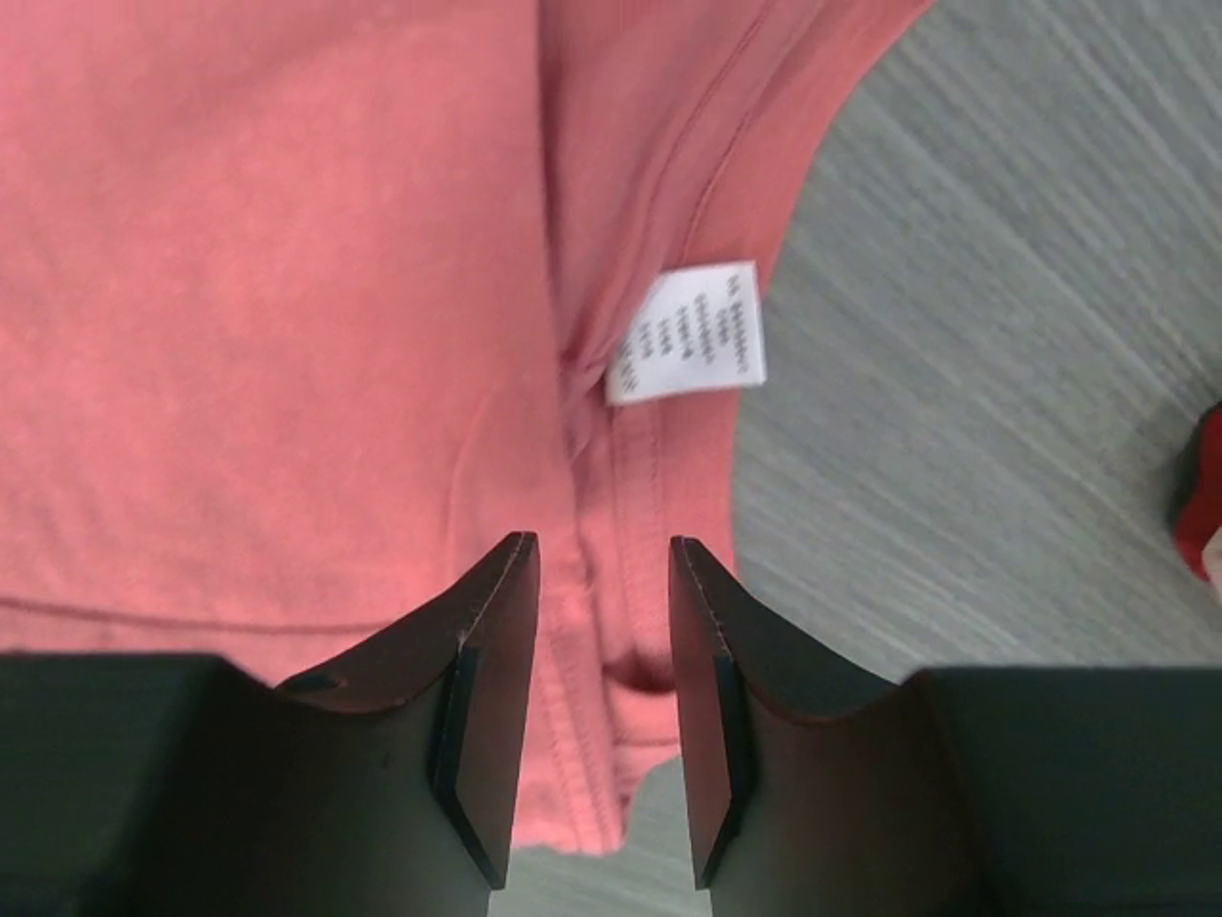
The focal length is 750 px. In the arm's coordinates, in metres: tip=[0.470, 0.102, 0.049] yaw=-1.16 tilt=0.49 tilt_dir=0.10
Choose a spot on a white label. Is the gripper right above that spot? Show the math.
White label: pixel (688, 331)
Going straight down, the gripper lands at: (582, 484)
Offset right in the picture ~ 0.022 m
Offset up in the picture ~ 0.036 m
Picture right, in the arm's axes = (cos(yaw), sin(yaw)) = (cos(-1.16), sin(-1.16)) = (0.399, -0.917)
Picture up, in the arm's axes = (-sin(yaw), cos(yaw)) = (0.917, 0.399)
Move = offset right * picture right + offset up * picture up = 0.022 * (0.399, -0.917) + 0.036 * (0.917, 0.399) = (0.042, -0.006) m
New position = tip + move = (0.470, 0.102) + (0.042, -0.006) = (0.512, 0.096) m
Length of the move = sqrt(0.042**2 + (-0.006)**2) = 0.042 m
Lined up (within 0.02 m)? 0.042 >= 0.02, so no
